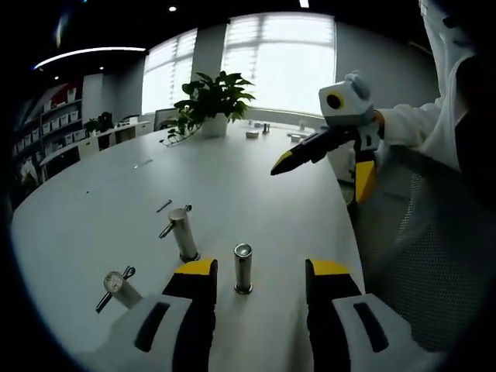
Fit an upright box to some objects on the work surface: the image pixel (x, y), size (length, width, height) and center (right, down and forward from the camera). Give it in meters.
metal cylindrical pin: [242, 253], [0.013, 0.013, 0.064], [-0.006, 0.077, 0.128] m

